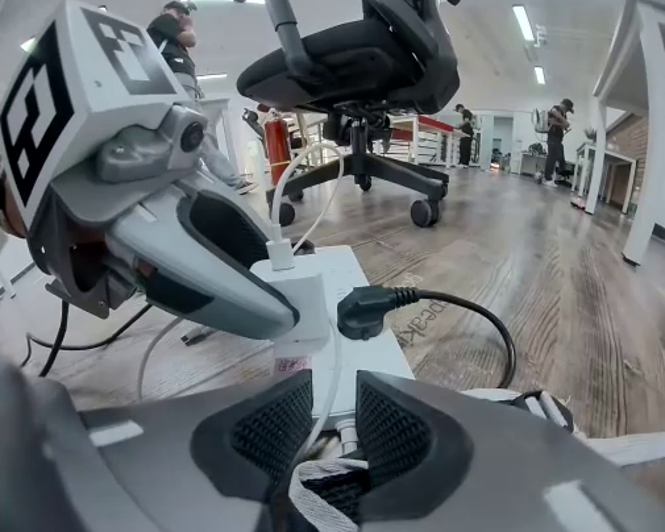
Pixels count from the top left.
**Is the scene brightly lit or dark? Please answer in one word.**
Bright.

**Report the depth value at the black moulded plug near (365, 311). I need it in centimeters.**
12.7 cm from the camera.

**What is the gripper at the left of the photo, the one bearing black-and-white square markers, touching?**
It is touching a white charger plugged into the white power strip.

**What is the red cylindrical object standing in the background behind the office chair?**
It is a fire extinguisher.

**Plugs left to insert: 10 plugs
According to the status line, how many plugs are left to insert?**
10 plugs.

